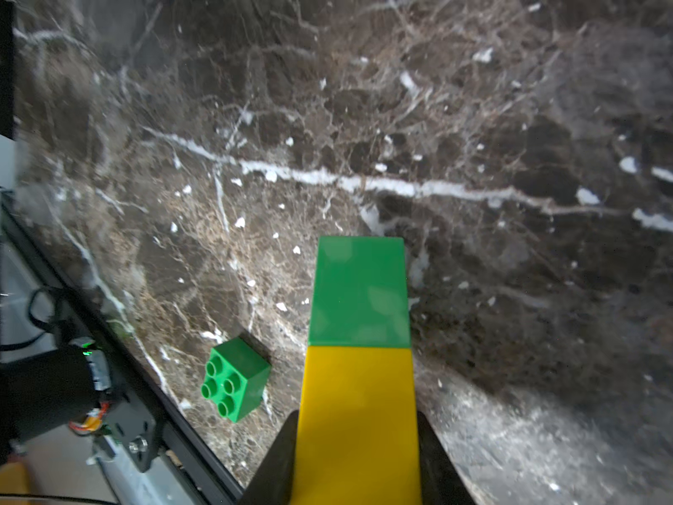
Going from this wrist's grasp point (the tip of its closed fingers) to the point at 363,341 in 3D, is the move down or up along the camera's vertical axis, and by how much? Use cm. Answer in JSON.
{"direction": "up", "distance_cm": 2.7}

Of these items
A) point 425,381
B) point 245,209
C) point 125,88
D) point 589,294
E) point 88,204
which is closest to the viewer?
point 589,294

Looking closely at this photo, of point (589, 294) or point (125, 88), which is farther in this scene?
point (125, 88)

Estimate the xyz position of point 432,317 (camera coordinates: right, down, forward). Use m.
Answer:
(0.043, 0.027, 0.122)

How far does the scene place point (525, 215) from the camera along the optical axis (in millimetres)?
101

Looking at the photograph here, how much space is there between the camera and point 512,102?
0.100m

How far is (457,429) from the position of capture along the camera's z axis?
0.121 m

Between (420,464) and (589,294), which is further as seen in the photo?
(589,294)

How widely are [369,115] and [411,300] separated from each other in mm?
80

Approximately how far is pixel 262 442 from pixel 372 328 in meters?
0.151

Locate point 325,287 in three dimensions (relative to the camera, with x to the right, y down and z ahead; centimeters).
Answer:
(-0.3, 1.1, 9.6)

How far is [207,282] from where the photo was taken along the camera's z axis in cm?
20.1

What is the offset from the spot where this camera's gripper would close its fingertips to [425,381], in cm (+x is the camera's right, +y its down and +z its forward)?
(3.4, 0.2, 3.3)

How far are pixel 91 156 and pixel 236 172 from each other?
18.6 cm

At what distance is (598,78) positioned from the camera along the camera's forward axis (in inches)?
3.44

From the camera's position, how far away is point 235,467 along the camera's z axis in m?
0.206

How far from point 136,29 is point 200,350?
0.219m

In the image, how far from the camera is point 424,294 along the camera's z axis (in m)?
0.123

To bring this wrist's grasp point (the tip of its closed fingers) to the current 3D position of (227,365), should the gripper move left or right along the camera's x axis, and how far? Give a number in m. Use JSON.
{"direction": "left", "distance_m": 0.070}

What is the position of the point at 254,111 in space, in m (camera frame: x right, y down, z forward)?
(-0.045, -0.074, 0.164)

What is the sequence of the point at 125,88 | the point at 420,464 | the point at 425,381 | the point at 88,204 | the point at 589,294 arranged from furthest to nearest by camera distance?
1. the point at 88,204
2. the point at 125,88
3. the point at 425,381
4. the point at 589,294
5. the point at 420,464

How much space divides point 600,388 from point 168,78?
0.279 metres

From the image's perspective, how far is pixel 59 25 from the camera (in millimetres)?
274

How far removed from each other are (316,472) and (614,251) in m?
0.112

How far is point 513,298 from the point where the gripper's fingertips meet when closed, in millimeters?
73

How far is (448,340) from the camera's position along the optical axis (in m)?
0.120
